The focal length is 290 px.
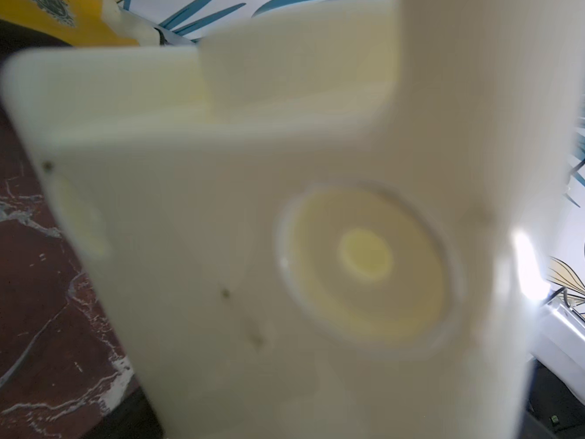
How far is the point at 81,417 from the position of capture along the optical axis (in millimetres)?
205

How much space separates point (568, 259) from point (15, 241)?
0.90 meters

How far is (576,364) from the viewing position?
0.913 feet

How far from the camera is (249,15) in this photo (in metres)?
0.48

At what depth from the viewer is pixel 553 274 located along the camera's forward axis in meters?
0.63

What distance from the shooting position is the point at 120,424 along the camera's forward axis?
0.07 metres

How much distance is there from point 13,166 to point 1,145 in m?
0.01

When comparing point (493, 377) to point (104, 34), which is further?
point (104, 34)

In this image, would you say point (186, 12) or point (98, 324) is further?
point (186, 12)

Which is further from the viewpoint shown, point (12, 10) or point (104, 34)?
point (104, 34)

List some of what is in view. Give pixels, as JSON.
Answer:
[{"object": "round hub", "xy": [367, 269]}]

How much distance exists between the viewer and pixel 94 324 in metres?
0.23

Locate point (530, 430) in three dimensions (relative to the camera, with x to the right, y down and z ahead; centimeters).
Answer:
(5.5, 4.6, 6.5)

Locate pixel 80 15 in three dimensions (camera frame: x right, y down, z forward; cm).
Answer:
(-18.5, -16.8, 27.2)

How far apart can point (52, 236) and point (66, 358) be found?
0.260 feet

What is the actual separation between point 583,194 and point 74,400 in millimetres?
862

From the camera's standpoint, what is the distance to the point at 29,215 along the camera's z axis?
0.21 m

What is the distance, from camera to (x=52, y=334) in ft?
0.67
